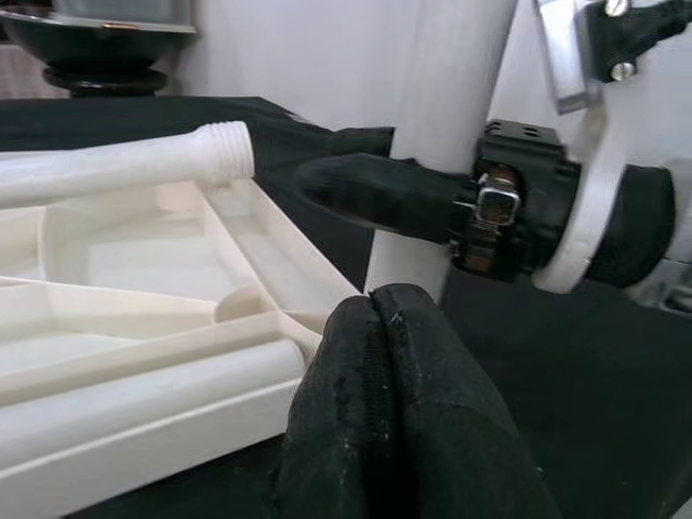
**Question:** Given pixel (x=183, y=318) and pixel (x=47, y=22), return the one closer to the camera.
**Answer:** pixel (x=183, y=318)

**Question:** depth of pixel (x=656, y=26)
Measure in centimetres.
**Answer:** approx. 12.7 cm

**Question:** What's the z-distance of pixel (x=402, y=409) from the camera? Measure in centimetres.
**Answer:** approx. 6.2 cm

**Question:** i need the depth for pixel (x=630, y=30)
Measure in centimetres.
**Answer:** approx. 12.8 cm

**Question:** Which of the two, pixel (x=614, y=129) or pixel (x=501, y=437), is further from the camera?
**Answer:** pixel (x=614, y=129)

